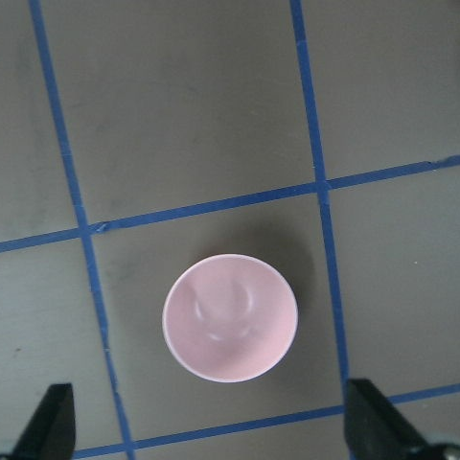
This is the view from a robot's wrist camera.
From the fingertips, the distance to the bowl at (230, 310) comes to 0.29 m.
